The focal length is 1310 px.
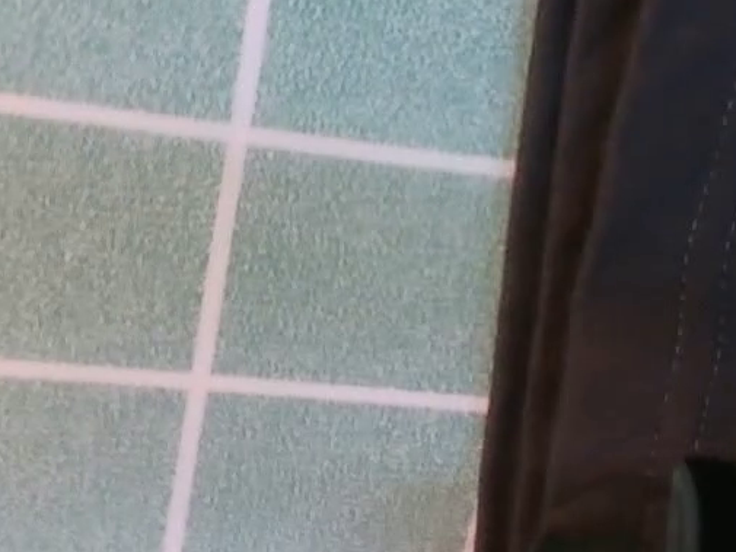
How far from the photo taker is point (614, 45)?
0.175m

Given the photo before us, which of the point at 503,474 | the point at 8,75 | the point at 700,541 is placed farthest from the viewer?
the point at 503,474

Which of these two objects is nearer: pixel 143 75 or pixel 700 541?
pixel 700 541

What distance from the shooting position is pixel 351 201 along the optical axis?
183mm

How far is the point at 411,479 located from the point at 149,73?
0.247ft

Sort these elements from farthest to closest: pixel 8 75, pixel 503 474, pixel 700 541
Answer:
pixel 503 474 → pixel 8 75 → pixel 700 541

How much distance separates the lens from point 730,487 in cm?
10.7

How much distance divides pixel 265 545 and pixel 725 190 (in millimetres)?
88

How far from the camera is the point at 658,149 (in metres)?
0.179

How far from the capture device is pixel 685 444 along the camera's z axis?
0.651 feet

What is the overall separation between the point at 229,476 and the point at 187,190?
0.047 meters

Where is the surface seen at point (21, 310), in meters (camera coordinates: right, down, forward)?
(-0.047, 0.005, 0.183)

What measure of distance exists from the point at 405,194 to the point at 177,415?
0.153ft

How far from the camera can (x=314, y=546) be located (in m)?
0.207

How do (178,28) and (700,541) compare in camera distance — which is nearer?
(700,541)

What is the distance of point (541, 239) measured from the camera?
0.188m

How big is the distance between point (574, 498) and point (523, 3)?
0.078 meters

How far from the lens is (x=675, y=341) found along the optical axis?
0.626 feet

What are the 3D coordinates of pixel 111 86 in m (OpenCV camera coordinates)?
(-0.033, -0.024, 0.171)

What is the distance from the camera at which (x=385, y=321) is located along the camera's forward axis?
0.192 m

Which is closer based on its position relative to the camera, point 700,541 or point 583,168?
point 700,541

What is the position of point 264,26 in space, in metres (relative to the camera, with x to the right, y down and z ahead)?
(-0.013, -0.032, 0.170)
